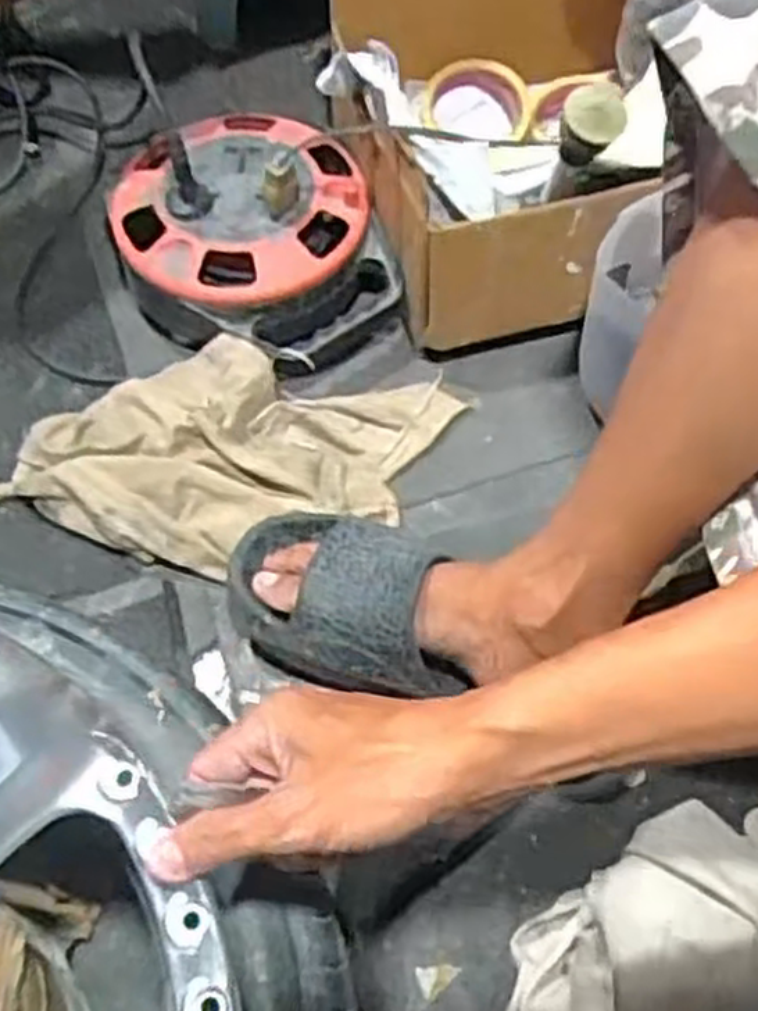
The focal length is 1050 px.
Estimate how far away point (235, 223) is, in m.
0.780
